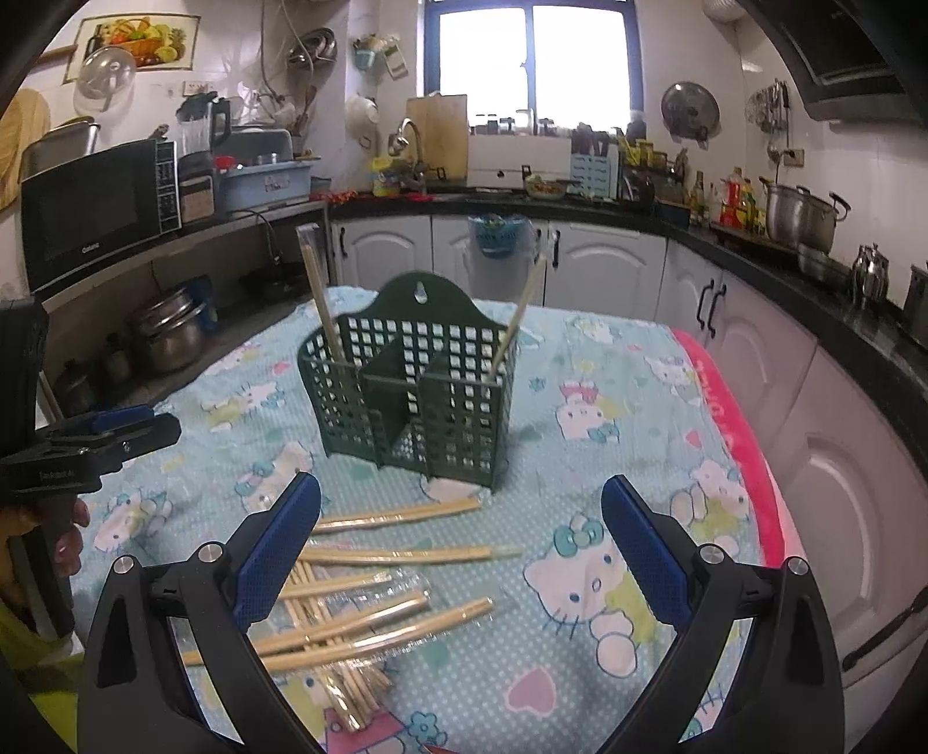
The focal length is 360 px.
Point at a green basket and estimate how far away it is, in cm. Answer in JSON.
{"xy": [433, 430], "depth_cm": 27.7}
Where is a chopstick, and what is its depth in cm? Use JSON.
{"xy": [372, 645], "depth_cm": 16.5}
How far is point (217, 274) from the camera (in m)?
1.14
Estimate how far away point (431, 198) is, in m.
1.15
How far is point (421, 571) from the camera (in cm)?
22.6
